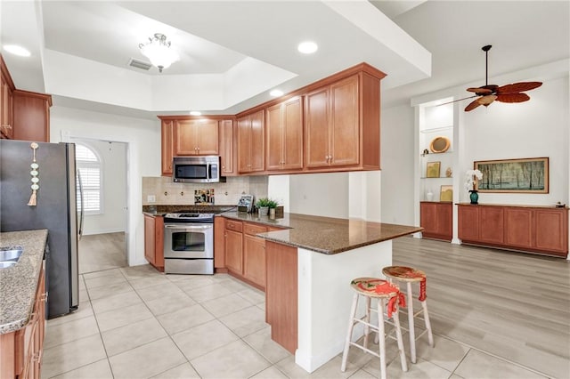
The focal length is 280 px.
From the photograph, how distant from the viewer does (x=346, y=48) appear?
2.27 meters

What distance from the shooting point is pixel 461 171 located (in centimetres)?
593

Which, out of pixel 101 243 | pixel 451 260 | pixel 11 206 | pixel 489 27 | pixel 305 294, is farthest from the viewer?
pixel 101 243

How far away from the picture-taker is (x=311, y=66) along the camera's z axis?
2629 mm

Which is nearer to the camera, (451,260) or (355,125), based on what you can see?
(355,125)

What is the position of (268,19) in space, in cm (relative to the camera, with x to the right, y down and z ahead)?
(-11, -113, 188)

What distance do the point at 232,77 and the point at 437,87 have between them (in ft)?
14.2

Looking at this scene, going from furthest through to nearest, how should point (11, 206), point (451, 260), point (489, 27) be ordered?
point (451, 260)
point (489, 27)
point (11, 206)

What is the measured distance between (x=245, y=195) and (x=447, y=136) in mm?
4694

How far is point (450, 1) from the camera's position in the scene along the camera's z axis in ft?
9.41

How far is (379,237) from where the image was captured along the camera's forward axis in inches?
88.2

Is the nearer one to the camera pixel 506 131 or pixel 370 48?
pixel 370 48

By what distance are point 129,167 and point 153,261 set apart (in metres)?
1.56

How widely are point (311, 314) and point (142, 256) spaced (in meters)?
3.68

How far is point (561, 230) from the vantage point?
15.2ft

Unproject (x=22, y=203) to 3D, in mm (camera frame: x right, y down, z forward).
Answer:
(-2366, 125, 2562)

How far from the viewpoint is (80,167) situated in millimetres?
7465

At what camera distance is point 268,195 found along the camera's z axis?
4367 mm

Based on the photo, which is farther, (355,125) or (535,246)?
(535,246)

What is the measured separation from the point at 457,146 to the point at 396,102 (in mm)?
1689

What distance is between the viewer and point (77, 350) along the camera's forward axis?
87.5 inches

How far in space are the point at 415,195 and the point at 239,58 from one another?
491cm

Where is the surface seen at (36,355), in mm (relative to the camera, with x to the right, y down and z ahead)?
(-1325, 884, 1512)
